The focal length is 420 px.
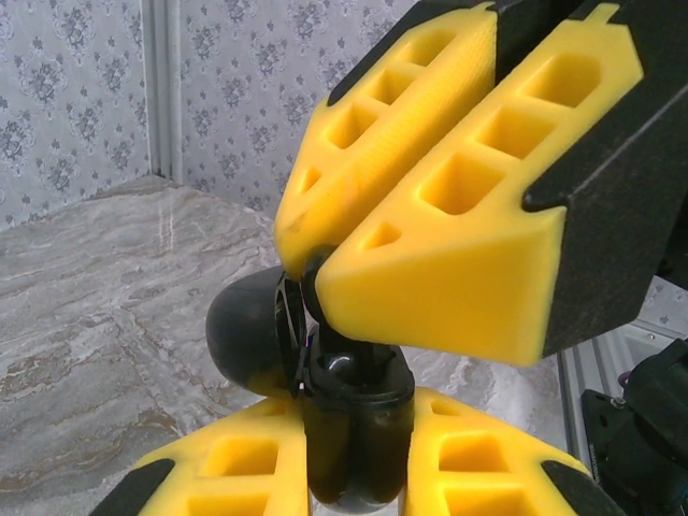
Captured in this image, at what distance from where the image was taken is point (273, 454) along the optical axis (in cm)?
6.8

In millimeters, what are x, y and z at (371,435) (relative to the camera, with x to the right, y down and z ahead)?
(4, 29, 68)

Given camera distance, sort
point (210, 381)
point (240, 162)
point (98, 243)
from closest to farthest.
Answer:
point (210, 381)
point (98, 243)
point (240, 162)

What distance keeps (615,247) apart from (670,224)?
0.015 metres

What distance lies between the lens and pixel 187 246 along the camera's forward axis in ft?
1.907

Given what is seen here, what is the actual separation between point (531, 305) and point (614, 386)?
1.801ft

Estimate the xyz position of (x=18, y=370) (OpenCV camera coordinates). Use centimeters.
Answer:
(-29.4, 9.9, 37.1)

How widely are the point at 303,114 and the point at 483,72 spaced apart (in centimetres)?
63.5

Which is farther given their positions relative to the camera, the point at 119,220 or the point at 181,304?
the point at 119,220

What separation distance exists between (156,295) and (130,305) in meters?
0.031

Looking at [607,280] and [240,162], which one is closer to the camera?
[607,280]

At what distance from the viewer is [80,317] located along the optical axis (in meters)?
0.435

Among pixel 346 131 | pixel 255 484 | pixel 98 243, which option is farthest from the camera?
pixel 98 243

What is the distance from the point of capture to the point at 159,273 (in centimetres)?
52.2

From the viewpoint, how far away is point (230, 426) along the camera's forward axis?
70 millimetres

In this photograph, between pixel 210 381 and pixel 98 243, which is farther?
pixel 98 243

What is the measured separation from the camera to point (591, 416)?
44.3 cm

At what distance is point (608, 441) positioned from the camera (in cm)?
41.5

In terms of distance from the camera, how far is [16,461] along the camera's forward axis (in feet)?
1.010

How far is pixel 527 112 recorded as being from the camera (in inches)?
2.54

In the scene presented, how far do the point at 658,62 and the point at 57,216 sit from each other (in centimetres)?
69.2

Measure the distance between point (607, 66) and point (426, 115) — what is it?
0.104 feet

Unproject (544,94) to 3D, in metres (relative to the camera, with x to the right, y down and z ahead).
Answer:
(0.033, -0.028, 0.070)
